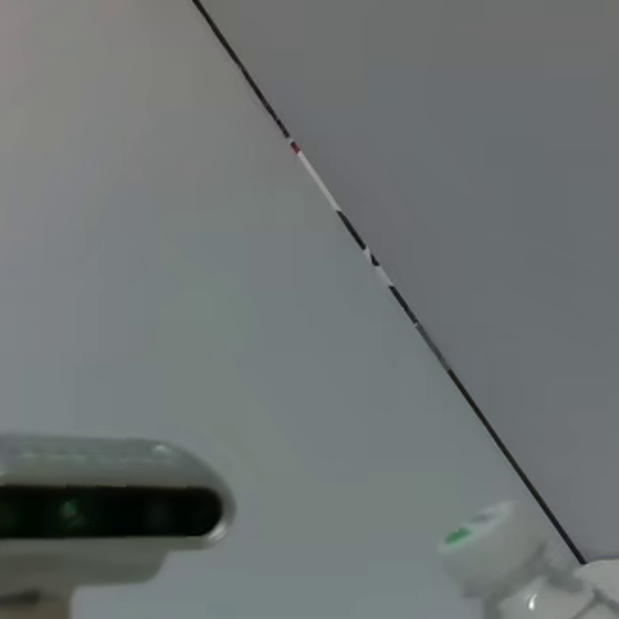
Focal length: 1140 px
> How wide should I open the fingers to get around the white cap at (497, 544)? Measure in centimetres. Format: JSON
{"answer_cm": 2.3}
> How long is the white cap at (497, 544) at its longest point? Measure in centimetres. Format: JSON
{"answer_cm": 3.4}
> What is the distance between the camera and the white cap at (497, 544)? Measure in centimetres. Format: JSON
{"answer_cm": 38.0}
